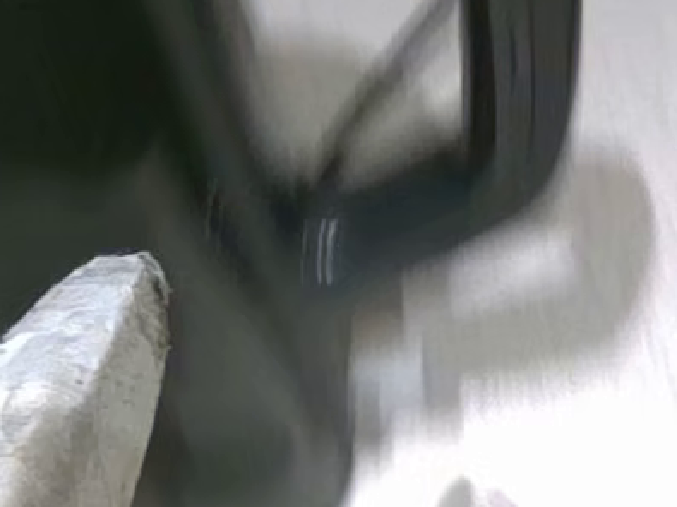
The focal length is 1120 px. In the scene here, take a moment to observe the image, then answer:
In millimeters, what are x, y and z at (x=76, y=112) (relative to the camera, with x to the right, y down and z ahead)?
(-38, -21, 174)

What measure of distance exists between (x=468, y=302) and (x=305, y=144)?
87 mm

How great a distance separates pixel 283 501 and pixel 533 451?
82 mm

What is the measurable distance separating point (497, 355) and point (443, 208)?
0.127m

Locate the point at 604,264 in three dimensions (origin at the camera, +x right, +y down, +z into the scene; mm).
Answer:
(86, 4, 354)

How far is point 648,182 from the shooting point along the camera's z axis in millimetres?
372

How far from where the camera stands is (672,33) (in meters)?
0.412

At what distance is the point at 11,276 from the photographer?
182 millimetres

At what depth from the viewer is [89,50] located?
169 millimetres

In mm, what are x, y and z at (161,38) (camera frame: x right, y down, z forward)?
(-26, -32, 177)

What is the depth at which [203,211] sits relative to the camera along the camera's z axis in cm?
20.1

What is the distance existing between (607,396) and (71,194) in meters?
0.195

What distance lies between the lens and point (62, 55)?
167 mm

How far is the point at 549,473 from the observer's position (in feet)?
1.025

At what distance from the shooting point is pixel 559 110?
0.204 metres

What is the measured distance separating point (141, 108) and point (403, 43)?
262 millimetres

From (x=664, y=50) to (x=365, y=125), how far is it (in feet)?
0.371

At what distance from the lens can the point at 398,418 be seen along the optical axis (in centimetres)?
33.1
